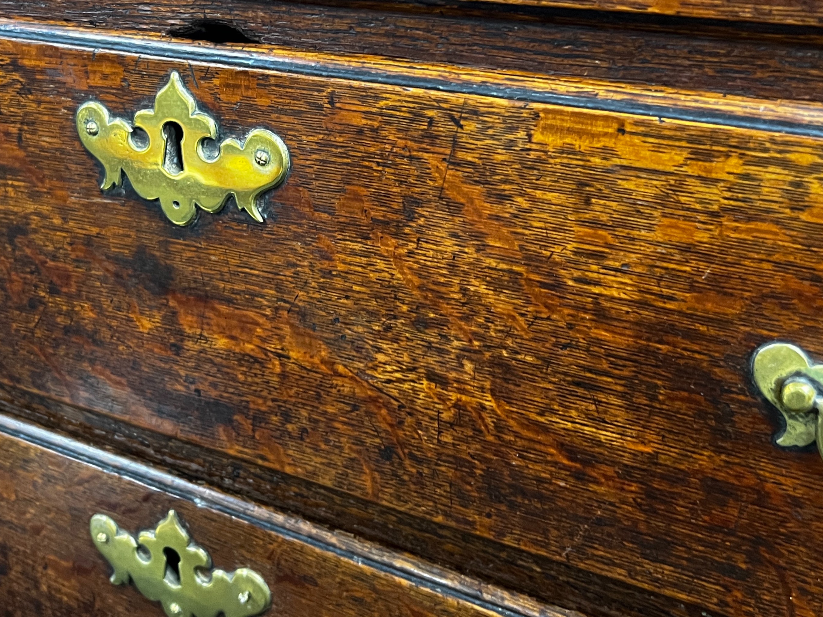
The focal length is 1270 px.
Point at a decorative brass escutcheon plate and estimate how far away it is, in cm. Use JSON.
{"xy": [183, 155], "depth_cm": 49.1}
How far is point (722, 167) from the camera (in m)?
0.41
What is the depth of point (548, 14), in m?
0.43
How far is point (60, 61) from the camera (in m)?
0.51
